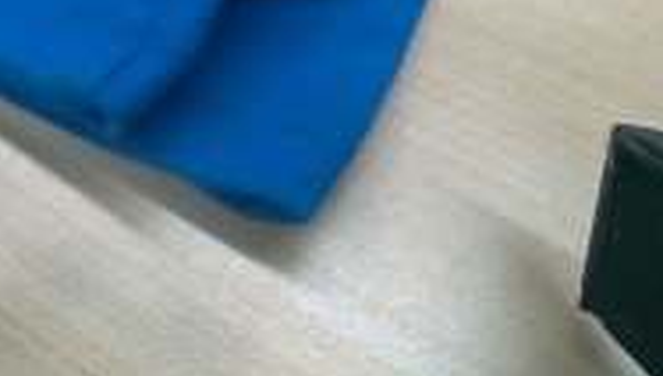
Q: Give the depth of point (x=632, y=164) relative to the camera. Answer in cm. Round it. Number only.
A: 9
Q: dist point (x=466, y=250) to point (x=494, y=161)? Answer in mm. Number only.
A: 15
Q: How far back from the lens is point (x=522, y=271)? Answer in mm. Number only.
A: 116
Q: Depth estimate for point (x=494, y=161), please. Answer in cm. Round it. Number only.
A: 12
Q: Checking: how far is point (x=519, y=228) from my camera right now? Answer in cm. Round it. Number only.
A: 12
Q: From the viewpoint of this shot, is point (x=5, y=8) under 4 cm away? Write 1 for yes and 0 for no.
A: 0
